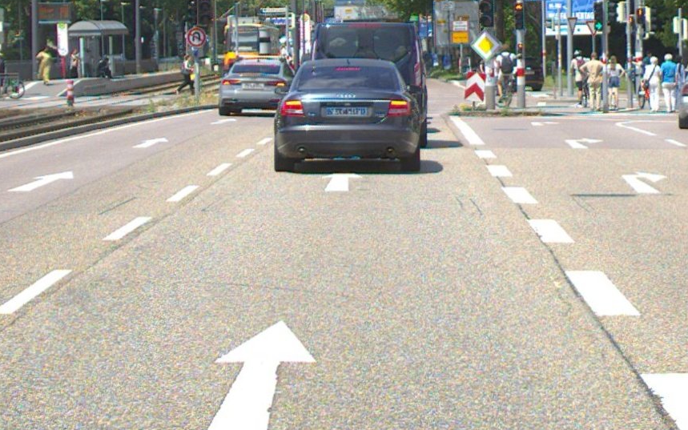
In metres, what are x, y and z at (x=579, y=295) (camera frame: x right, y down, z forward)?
(1.43, 0.49, 16.70)

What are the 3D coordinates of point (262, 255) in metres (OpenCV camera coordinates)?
(-0.60, 0.29, 19.98)

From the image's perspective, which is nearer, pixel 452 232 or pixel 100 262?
pixel 100 262

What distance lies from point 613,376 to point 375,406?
1491 millimetres

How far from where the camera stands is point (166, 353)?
1371 cm

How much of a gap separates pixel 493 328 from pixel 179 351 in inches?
79.7

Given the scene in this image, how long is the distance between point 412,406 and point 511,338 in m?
2.90

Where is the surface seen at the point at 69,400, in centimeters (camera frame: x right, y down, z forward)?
(-119, 80, 1191)

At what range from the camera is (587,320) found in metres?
15.2

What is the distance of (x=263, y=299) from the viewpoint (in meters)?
16.6

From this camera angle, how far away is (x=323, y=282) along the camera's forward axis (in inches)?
696

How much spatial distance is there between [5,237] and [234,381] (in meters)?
9.77

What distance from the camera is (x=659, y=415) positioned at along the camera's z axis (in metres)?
11.3

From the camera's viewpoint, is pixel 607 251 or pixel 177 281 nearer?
pixel 177 281

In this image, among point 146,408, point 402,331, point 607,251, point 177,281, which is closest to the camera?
point 146,408

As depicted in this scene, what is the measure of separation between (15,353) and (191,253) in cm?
658

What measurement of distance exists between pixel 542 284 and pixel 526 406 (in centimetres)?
604

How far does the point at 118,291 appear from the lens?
17.1m

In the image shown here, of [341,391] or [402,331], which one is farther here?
[402,331]

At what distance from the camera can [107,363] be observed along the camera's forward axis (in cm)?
1336

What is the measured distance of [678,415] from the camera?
11.3 m

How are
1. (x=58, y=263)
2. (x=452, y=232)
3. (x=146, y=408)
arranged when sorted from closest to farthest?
(x=146, y=408), (x=58, y=263), (x=452, y=232)

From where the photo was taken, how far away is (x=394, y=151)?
34.3 meters
